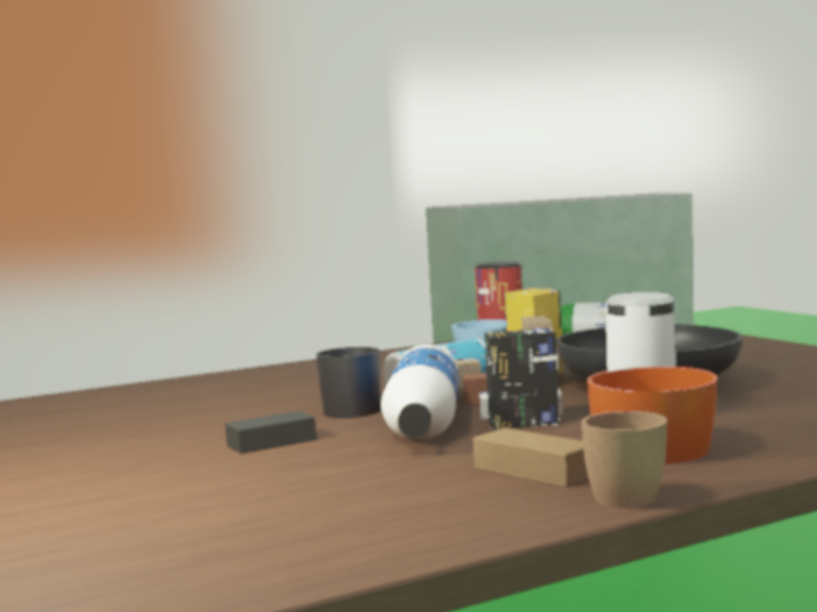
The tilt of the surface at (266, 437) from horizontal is 90 deg.
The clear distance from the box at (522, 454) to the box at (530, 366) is 106mm.
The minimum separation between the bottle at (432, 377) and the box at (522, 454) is 57mm.
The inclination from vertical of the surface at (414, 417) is 1 deg.
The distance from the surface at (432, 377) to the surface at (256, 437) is 174mm.
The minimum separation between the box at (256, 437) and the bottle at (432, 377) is 68mm.
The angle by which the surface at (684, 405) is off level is 87 deg.
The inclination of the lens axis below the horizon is 7 deg.
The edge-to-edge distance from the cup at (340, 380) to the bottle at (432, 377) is 16mm.
